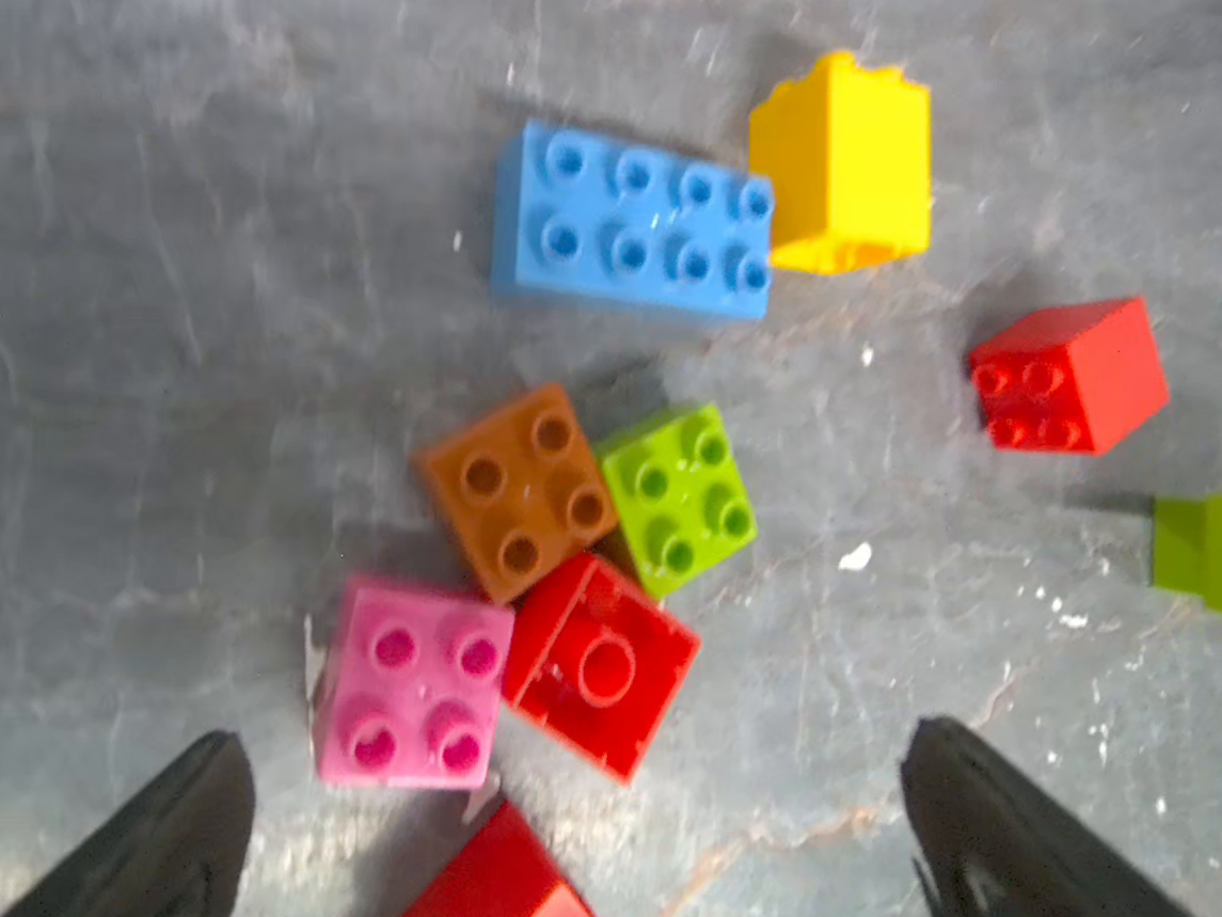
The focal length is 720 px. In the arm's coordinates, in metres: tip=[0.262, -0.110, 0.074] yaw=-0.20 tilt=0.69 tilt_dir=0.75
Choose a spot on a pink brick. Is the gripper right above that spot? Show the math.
Pink brick: at (416, 661)
Where the gripper would land: (469, 667)
Error right in the image ≈ -0.010 m
Error up in the image ≈ 0.002 m
Image right, in the arm's axes = (cos(yaw), sin(yaw)) = (cos(-0.20), sin(-0.20)) = (0.980, -0.199)
Image up, in the arm's axes = (-sin(yaw), cos(yaw)) = (0.199, 0.980)
Move = error right · image right + error up · image up = -0.010 · (0.980, -0.199) + 0.002 · (0.199, 0.980) = (-0.009, 0.004) m
Goal = tip + move = (0.262, -0.110) + (-0.009, 0.004) = (0.253, -0.106) m
Length of the move = √((-0.009)² + 0.004²) = 0.010 m
Lined up (within 0.02 m)? 0.010 < 0.02, so yes
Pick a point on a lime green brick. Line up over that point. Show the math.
Lime green brick: at (672, 474)
Where the gripper would land: (469, 667)
Error right in the image ≈ 0.047 m
Error up in the image ≈ 0.031 m
Image right, in the arm's axes = (cos(yaw), sin(yaw)) = (cos(-0.20), sin(-0.20)) = (0.980, -0.199)
Image up, in the arm's axes = (-sin(yaw), cos(yaw)) = (0.199, 0.980)
Move = error right · image right + error up · image up = 0.047 · (0.980, -0.199) + 0.031 · (0.199, 0.980) = (0.052, 0.021) m
Goal = tip + move = (0.262, -0.110) + (0.052, 0.021) = (0.314, -0.089) m
Length of the move = √(0.052² + 0.021²) = 0.056 m
Lined up before moving (within 0.02 m)? 0.056 ≥ 0.02, so no
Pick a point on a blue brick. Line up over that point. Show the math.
Blue brick: at (629, 225)
Where the gripper would land: (469, 667)
Error right in the image ≈ 0.036 m
Error up in the image ≈ 0.082 m
Image right, in the arm's axes = (cos(yaw), sin(yaw)) = (cos(-0.20), sin(-0.20)) = (0.980, -0.199)
Image up, in the arm's axes = (-sin(yaw), cos(yaw)) = (0.199, 0.980)
Move = error right · image right + error up · image up = 0.036 · (0.980, -0.199) + 0.082 · (0.199, 0.980) = (0.052, 0.073) m
Goal = tip + move = (0.262, -0.110) + (0.052, 0.073) = (0.314, -0.037) m
Length of the move = √(0.052² + 0.073²) = 0.090 m
Lined up before moving (within 0.02 m)? 0.090 ≥ 0.02, so no
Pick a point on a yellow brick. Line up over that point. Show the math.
Yellow brick: at (843, 127)
Where the gripper would land: (469, 667)
Error right in the image ≈ 0.087 m
Error up in the image ≈ 0.106 m
Image right, in the arm's axes = (cos(yaw), sin(yaw)) = (cos(-0.20), sin(-0.20)) = (0.980, -0.199)
Image up, in the arm's axes = (-sin(yaw), cos(yaw)) = (0.199, 0.980)
Move = error right · image right + error up · image up = 0.087 · (0.980, -0.199) + 0.106 · (0.199, 0.980) = (0.106, 0.087) m
Goal = tip + move = (0.262, -0.110) + (0.106, 0.087) = (0.368, -0.023) m
Length of the move = √(0.106² + 0.087²) = 0.137 m
Lined up before moving (within 0.02 m)? 0.137 ≥ 0.02, so no
